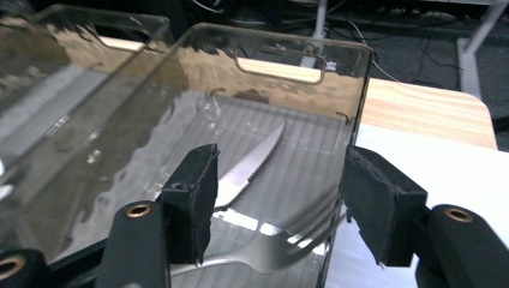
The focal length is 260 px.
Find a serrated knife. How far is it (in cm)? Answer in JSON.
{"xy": [252, 167], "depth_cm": 22.3}
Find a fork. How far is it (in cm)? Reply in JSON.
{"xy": [282, 249], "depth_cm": 18.4}
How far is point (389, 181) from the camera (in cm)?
7.2
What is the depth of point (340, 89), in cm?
23.7
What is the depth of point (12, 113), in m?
0.28
